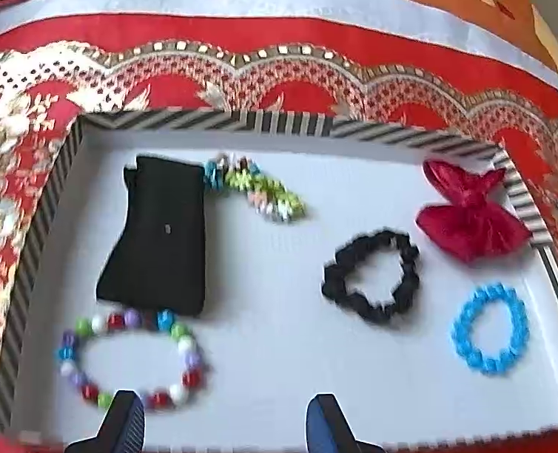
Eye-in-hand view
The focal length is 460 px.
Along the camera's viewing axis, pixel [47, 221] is 24.8cm out.
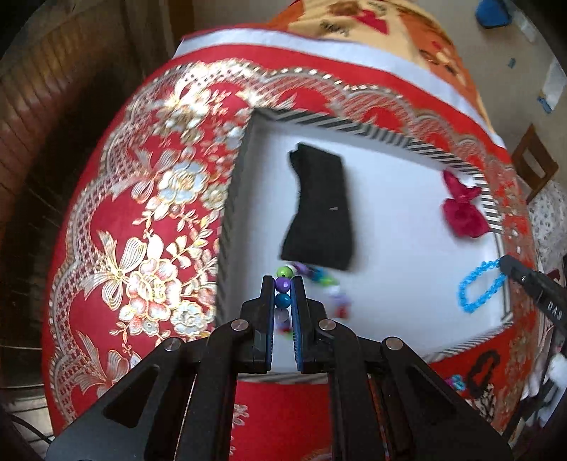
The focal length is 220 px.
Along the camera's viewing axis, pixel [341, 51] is 24.0cm out.
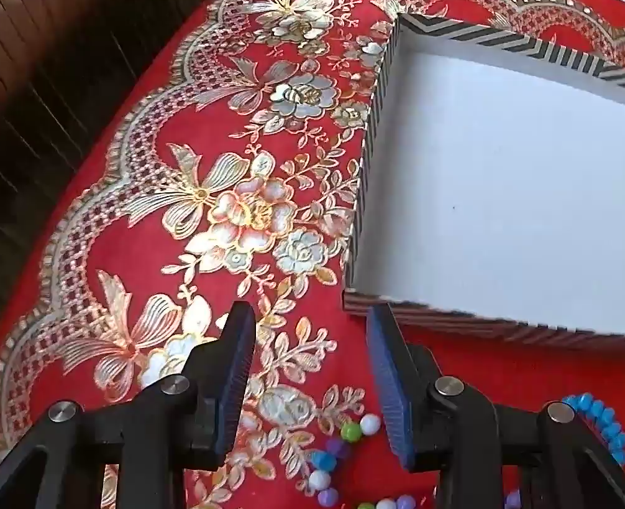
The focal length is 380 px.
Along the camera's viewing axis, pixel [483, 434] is 6.5cm out.
